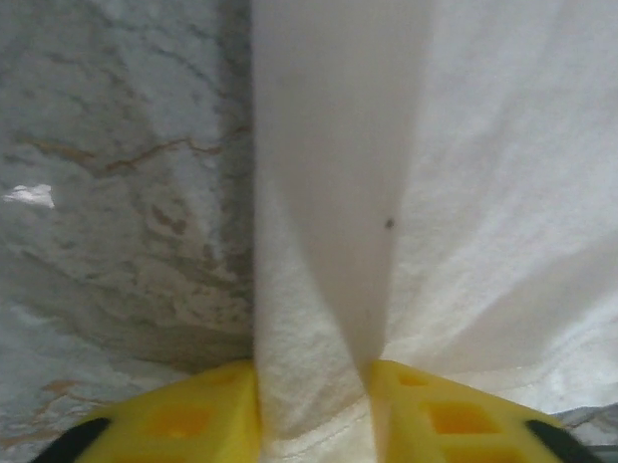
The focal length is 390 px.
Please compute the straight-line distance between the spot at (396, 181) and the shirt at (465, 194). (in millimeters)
17mm.
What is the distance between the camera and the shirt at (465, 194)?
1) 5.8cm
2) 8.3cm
2
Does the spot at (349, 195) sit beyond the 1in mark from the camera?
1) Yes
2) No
1
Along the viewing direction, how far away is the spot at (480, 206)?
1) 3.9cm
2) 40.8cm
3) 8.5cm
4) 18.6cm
3
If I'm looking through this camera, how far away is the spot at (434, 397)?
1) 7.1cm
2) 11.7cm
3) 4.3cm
1
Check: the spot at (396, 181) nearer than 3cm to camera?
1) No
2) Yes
1
